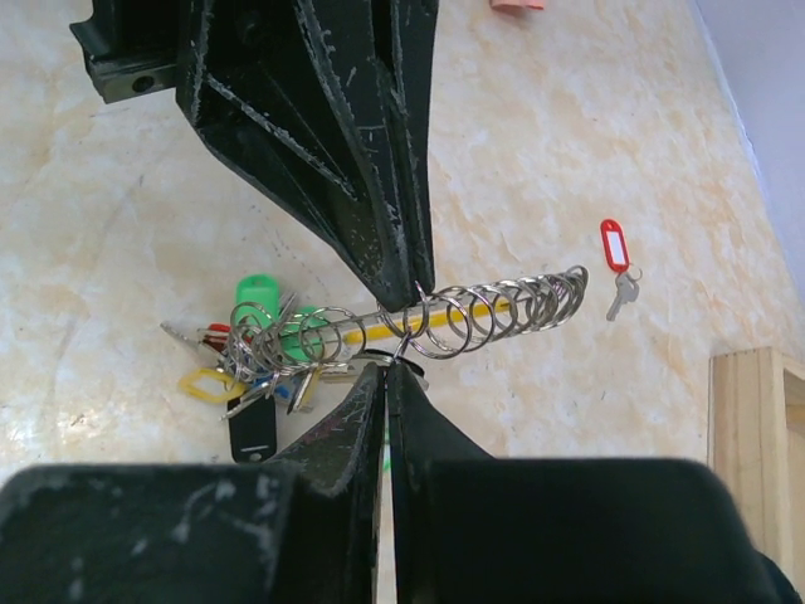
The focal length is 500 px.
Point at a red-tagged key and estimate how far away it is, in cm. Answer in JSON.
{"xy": [613, 238], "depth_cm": 41.7}
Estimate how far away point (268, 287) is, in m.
0.258
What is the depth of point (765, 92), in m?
0.558
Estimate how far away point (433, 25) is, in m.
0.114
